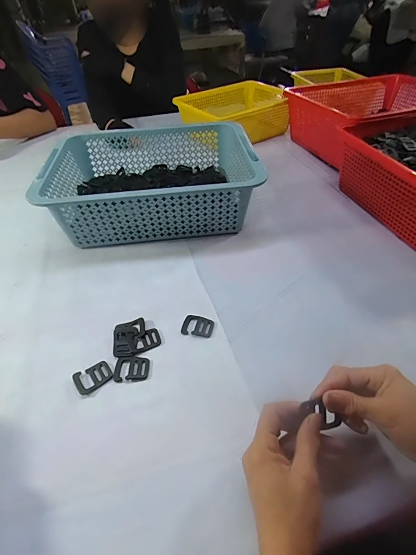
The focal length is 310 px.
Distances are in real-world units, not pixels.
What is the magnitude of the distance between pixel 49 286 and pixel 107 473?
0.31m

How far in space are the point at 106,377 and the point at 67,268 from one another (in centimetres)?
24.0

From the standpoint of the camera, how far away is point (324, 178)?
0.74m

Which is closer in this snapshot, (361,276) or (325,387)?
(325,387)

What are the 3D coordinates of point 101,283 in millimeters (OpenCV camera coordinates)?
(-176, 10, 518)

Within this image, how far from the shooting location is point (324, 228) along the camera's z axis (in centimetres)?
59.7

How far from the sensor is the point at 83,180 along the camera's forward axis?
0.69m

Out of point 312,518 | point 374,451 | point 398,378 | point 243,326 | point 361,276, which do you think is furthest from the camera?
point 361,276

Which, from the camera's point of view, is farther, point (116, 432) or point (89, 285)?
point (89, 285)

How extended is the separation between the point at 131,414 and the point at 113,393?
3.7 cm

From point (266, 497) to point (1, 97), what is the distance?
1.17m

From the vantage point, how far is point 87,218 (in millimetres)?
522

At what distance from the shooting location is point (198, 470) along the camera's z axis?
0.30 meters

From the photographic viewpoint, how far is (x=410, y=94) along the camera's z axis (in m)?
0.93

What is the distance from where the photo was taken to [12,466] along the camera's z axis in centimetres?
32.3

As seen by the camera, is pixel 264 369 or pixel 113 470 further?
pixel 264 369

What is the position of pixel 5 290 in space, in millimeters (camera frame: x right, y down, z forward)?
(-327, 22, 503)

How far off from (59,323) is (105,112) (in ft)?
3.25

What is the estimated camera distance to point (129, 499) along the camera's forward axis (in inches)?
11.62

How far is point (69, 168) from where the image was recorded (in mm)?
645

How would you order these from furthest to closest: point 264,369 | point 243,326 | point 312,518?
point 243,326
point 264,369
point 312,518

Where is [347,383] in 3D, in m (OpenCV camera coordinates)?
(0.132, 0.101, 0.296)

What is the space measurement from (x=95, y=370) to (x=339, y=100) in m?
1.02
